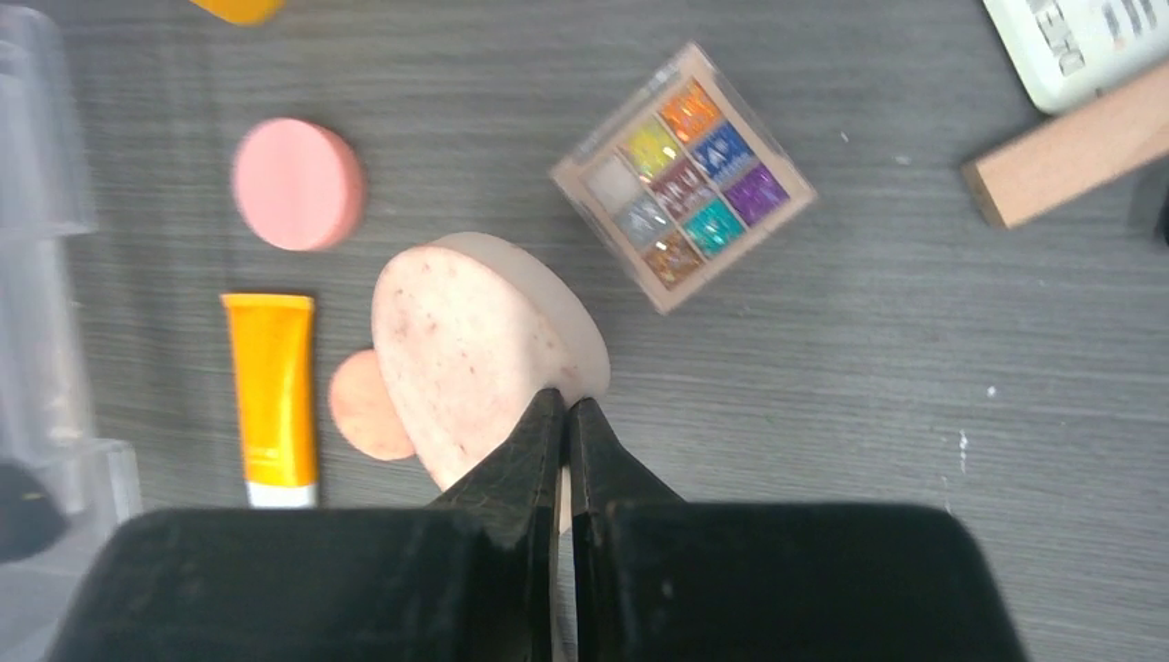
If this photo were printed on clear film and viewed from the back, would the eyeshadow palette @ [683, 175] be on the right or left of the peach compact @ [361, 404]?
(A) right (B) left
B
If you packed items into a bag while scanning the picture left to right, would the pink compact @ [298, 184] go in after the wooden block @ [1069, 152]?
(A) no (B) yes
A
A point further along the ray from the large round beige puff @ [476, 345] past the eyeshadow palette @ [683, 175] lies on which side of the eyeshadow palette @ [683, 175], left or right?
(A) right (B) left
A
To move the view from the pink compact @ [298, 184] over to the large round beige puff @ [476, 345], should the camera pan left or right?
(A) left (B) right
B
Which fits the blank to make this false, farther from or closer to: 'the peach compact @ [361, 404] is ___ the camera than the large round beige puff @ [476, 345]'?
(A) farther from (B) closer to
B
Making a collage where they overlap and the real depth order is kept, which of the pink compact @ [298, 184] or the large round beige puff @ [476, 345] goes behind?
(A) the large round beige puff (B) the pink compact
B
